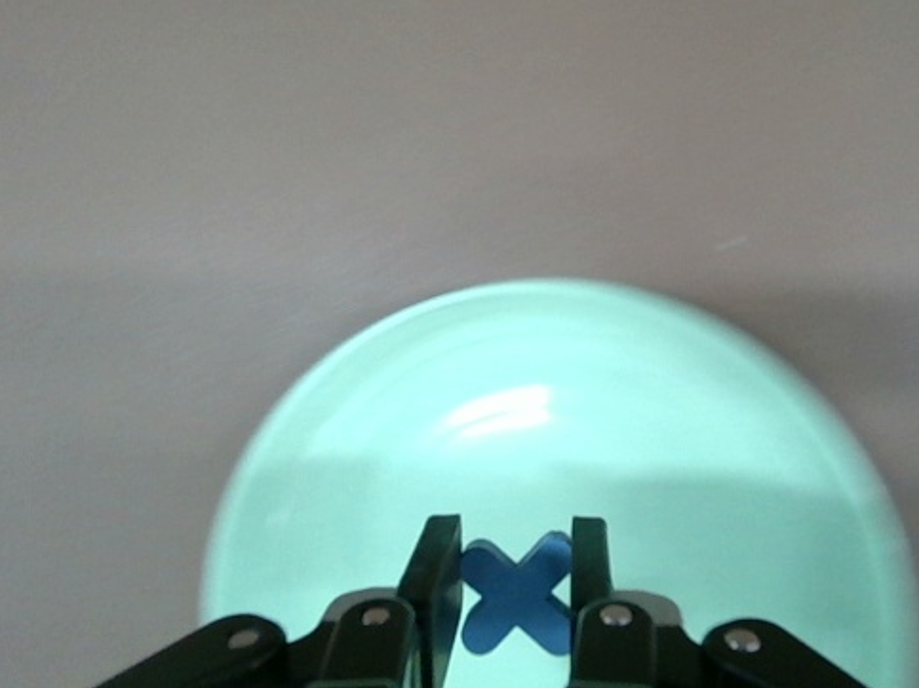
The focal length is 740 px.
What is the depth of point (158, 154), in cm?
25.6
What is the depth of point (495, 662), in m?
0.233
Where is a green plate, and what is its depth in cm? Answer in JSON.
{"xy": [518, 405], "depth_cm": 23.4}
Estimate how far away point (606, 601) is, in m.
0.123
